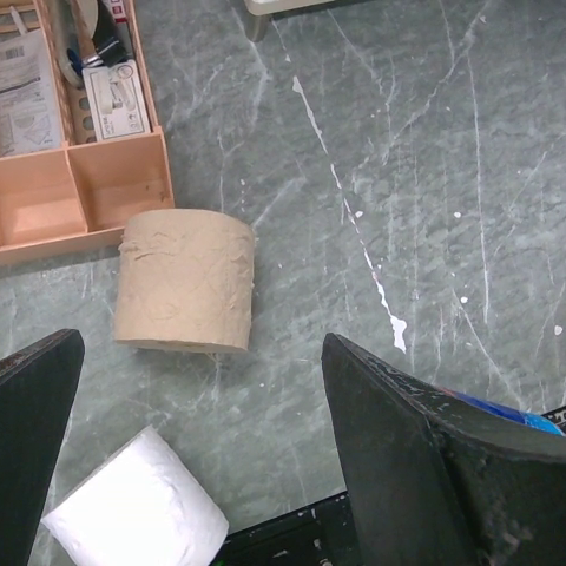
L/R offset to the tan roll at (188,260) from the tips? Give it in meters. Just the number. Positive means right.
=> -0.028
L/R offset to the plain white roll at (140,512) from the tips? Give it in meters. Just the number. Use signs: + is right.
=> -0.057
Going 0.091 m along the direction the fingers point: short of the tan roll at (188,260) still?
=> yes
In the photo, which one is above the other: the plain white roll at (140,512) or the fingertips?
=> the fingertips
